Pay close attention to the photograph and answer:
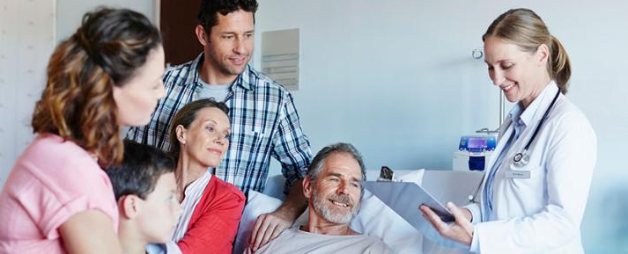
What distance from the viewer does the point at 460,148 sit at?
3227 millimetres

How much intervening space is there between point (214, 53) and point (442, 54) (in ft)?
4.77

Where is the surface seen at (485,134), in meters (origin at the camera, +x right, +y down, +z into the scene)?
(0.84, 0.03, 3.29)

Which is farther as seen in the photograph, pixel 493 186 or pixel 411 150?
pixel 411 150

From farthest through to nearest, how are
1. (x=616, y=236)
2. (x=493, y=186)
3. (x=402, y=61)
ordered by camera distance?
(x=402, y=61) > (x=616, y=236) > (x=493, y=186)

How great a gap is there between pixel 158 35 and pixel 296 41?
2.89 meters

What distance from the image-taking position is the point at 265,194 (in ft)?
9.18

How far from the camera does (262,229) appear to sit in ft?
7.63

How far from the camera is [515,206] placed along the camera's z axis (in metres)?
1.88

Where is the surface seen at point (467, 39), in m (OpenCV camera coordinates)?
(0.79, -0.45, 3.48)

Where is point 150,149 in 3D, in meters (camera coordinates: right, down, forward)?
(-0.35, 0.05, 1.41)

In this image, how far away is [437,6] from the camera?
3.57 meters

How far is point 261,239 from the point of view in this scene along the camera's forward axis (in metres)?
2.31

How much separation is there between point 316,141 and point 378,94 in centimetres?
47

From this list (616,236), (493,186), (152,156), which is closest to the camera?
(152,156)

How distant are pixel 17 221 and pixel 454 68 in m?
2.76

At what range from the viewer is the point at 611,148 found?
314 cm

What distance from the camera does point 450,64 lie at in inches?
138

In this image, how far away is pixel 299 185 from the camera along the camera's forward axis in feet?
8.45

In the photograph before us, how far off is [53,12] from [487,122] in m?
2.42

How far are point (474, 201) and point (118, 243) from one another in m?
1.43

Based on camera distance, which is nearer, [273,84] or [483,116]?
[273,84]

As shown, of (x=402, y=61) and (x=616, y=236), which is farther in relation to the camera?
(x=402, y=61)
